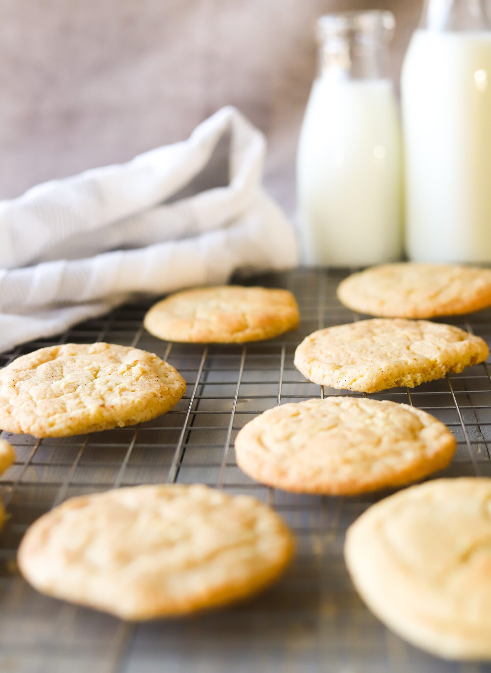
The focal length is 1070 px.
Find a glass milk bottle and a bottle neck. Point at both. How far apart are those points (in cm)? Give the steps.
Glass milk bottle: at (351, 147), depth ≈ 57.0 cm
Bottle neck: at (353, 59), depth ≈ 56.0 cm
Gap across the image ≈ 4.4 cm
Depth gap = 57.0 − 56.0 = 1.0 cm
Straight-line distance = √(gap across the image² + depth gap²) = √(4.4² + 1.0²) = 4.5 cm
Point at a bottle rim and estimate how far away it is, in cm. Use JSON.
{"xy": [354, 23], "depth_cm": 54.4}
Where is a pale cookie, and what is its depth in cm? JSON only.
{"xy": [155, 550], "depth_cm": 35.9}
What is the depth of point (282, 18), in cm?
67.7
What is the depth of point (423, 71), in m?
0.547
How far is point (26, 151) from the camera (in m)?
0.732
